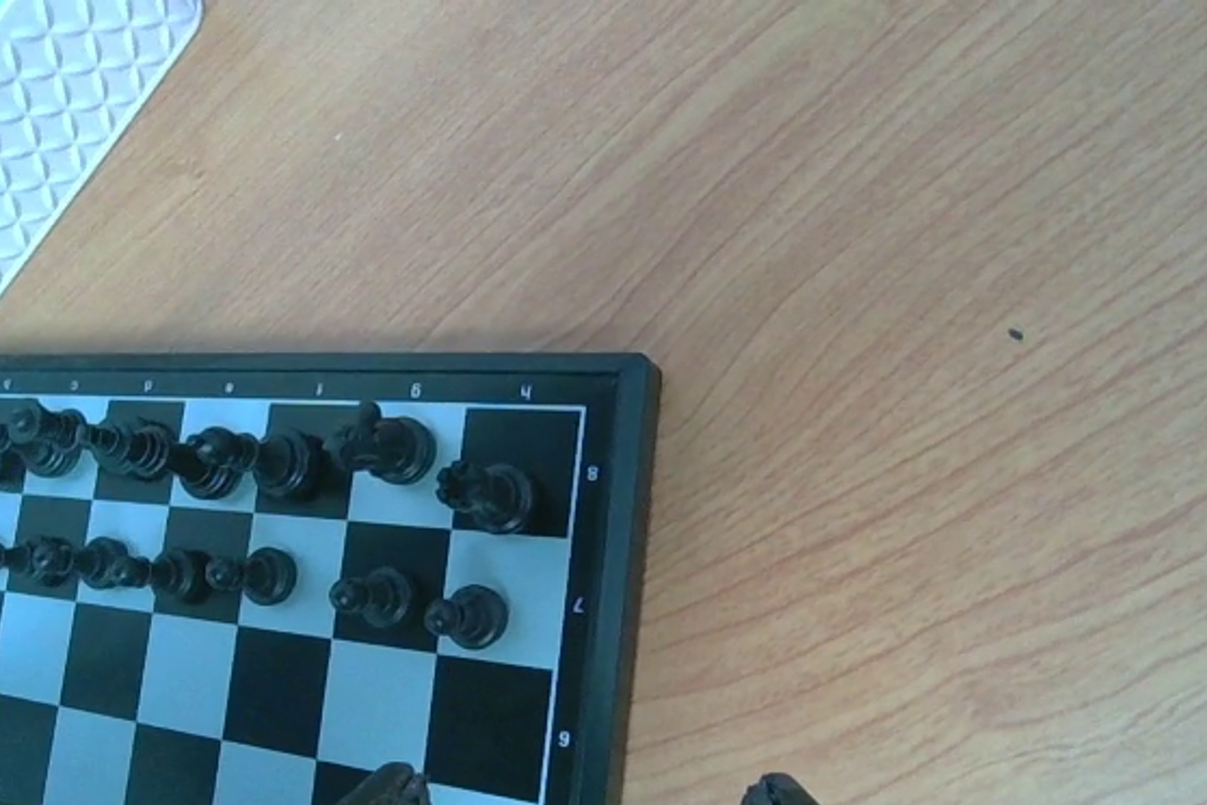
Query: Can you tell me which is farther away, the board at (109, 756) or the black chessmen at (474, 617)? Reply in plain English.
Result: I think the board.
